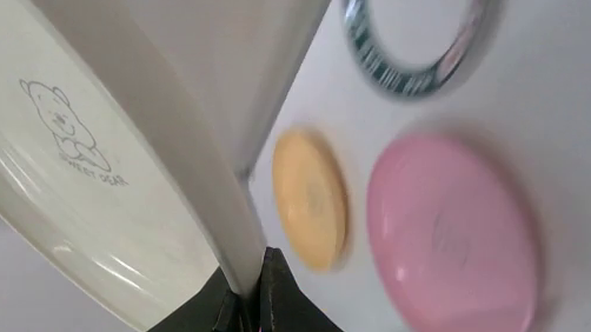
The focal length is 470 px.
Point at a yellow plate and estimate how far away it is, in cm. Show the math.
Position in the image: (309, 186)
Opposite edges: (298, 130), (323, 270)
Apparent size = sqrt((323 - 298)^2 + (270 - 130)^2) = 142 px
Physical size ≈ 20.2 cm
Depth = focal length * physical size / apparent size = 470 * 20.2 / 142 = 66.9 cm
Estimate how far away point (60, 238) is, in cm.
21.1
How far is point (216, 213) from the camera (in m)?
0.103
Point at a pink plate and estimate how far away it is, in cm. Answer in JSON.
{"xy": [450, 231], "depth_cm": 39.7}
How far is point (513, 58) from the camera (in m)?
0.305
